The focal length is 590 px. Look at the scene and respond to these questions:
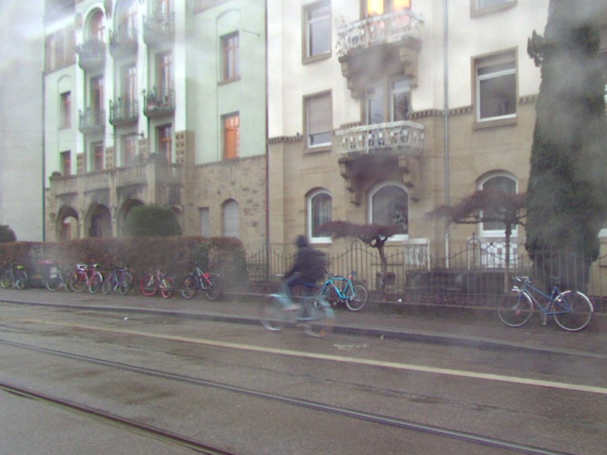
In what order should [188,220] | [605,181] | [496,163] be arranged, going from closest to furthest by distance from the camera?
[605,181] < [496,163] < [188,220]

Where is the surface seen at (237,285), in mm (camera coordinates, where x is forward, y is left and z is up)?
(21018, 2243, -1963)

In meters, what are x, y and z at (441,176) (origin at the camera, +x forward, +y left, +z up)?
(18.94, -4.49, 1.61)

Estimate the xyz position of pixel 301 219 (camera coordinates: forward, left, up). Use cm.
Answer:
(2344, 3, 31)

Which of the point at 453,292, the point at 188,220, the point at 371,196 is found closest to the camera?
the point at 453,292

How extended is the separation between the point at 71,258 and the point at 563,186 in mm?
18520

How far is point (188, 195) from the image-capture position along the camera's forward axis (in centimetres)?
2769

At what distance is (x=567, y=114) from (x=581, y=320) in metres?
3.81

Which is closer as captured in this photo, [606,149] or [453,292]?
[606,149]

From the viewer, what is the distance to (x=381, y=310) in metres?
13.2

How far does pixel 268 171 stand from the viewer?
80.0 ft

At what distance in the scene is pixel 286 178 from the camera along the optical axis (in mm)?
23800

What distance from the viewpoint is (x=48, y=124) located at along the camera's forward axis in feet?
125

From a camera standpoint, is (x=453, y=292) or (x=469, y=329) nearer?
(x=469, y=329)

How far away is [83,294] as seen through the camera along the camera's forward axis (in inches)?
873

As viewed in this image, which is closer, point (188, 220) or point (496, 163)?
point (496, 163)

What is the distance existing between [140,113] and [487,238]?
68.2 ft

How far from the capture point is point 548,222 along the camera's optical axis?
11.1 m

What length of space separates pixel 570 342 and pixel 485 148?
9584mm

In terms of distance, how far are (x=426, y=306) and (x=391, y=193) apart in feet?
38.7

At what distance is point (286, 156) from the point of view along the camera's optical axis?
23.9 m

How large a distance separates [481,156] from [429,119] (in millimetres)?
2123

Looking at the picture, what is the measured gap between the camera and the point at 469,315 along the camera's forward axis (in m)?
11.6
